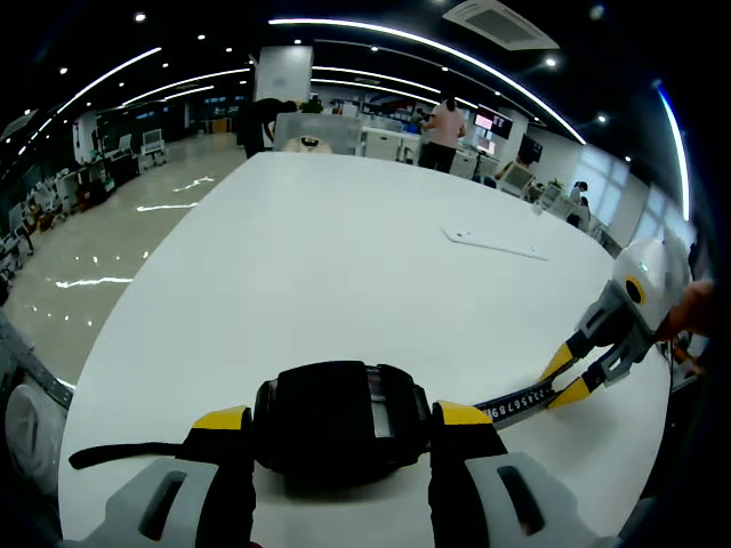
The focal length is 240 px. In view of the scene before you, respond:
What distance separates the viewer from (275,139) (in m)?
1.237

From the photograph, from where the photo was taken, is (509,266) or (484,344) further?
(509,266)

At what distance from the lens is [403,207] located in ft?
1.503

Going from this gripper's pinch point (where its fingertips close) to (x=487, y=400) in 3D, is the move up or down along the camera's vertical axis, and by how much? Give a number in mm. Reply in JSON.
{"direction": "down", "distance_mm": 38}

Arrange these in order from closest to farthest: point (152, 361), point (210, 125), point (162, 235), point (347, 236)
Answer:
point (152, 361)
point (347, 236)
point (162, 235)
point (210, 125)

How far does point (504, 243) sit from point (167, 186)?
12.507 ft

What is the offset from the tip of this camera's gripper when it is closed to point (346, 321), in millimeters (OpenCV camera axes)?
(-8, -29, 104)

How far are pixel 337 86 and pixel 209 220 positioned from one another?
658.2cm

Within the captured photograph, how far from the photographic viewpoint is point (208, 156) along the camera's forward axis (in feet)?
11.636

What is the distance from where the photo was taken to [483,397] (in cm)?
17.3

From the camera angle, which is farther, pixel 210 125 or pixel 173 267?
pixel 210 125

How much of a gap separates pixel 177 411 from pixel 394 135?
3222mm

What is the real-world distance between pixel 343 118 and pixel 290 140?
35.4 cm

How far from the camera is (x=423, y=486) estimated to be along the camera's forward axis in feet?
0.383

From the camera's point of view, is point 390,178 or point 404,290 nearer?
point 404,290

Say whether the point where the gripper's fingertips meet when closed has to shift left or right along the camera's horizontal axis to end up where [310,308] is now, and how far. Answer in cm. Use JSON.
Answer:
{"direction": "left", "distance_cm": 4.2}

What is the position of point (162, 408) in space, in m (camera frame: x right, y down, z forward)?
(-0.141, 0.089, 0.124)

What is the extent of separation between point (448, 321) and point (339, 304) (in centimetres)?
11.4

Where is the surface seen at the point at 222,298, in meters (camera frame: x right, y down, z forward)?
(-0.127, 0.010, 0.215)

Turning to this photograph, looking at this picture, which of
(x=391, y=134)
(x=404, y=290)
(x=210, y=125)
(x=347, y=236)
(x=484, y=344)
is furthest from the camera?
(x=210, y=125)

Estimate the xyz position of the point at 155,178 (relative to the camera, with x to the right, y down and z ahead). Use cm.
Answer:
(-317.0, -178.8, 268.6)

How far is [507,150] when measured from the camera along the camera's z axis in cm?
413.0

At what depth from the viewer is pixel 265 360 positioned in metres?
0.177

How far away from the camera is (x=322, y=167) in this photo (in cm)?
61.3

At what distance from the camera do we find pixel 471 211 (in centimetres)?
53.3

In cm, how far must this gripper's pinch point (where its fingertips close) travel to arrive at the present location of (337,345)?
8.5

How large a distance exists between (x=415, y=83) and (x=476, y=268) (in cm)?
683.0
